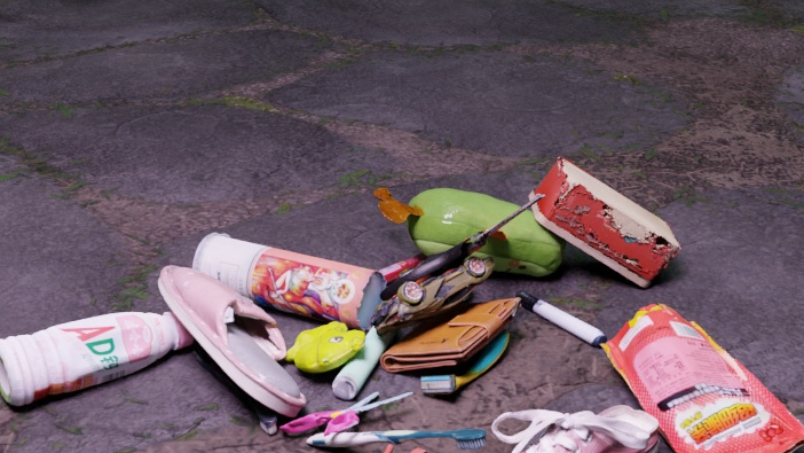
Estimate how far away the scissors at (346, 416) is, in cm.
99.1
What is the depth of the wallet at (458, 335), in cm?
109.4
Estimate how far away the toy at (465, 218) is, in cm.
124.5
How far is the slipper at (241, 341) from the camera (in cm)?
107.2
